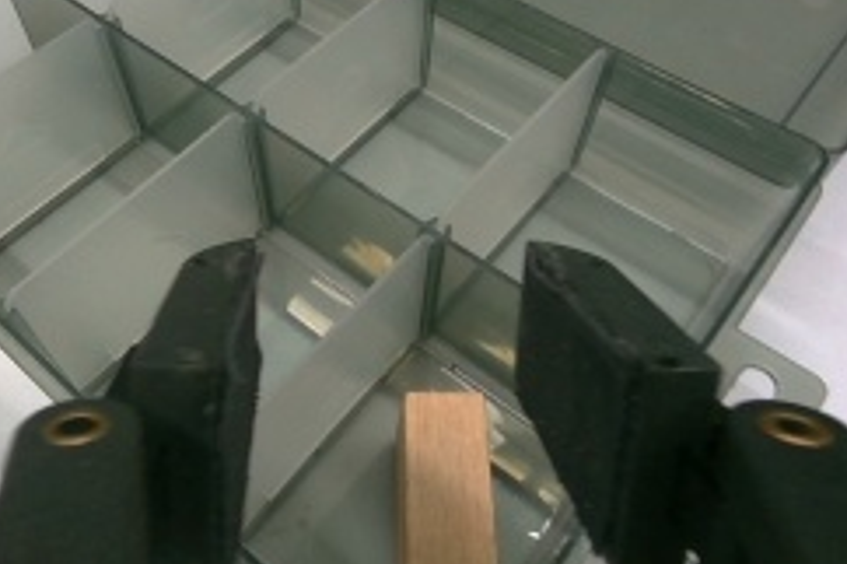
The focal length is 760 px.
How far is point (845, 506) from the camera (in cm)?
5.4
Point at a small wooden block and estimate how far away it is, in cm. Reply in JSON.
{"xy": [449, 551], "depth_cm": 11.4}
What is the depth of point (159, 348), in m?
0.07
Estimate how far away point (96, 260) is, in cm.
14.6
